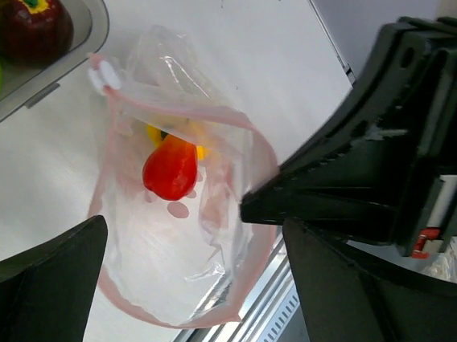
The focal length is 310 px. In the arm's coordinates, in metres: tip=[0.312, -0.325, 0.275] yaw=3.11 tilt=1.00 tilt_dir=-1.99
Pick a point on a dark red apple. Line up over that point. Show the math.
Dark red apple: at (28, 22)
Going straight down, the gripper lands at: (86, 203)
Error right in the picture ≈ -0.069 m
Error up in the picture ≈ 0.159 m
Picture right, in the arm's axes = (cos(yaw), sin(yaw)) = (cos(3.11), sin(3.11)) = (-1.000, 0.032)
Picture up, in the arm's axes = (-sin(yaw), cos(yaw)) = (-0.032, -1.000)
Move = error right * picture right + error up * picture up = -0.069 * (-1.000, 0.032) + 0.159 * (-0.032, -1.000) = (0.064, -0.161) m
New position = tip + move = (0.312, -0.325) + (0.064, -0.161) = (0.376, -0.486) m
Length of the move = sqrt(0.064^2 + (-0.161)^2) = 0.173 m
Lined up already (within 0.02 m)? 0.173 >= 0.02, so no
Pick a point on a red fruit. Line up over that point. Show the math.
Red fruit: at (170, 171)
Going straight down, the gripper lands at: (86, 203)
Error right in the picture ≈ 0.068 m
Error up in the picture ≈ 0.036 m
Picture right, in the arm's axes = (cos(yaw), sin(yaw)) = (cos(3.11), sin(3.11)) = (-1.000, 0.032)
Picture up, in the arm's axes = (-sin(yaw), cos(yaw)) = (-0.032, -1.000)
Move = error right * picture right + error up * picture up = 0.068 * (-1.000, 0.032) + 0.036 * (-0.032, -1.000) = (-0.069, -0.034) m
New position = tip + move = (0.312, -0.325) + (-0.069, -0.034) = (0.243, -0.359) m
Length of the move = sqrt((-0.069)^2 + (-0.034)^2) = 0.077 m
Lined up already (within 0.02 m)? 0.077 >= 0.02, so no
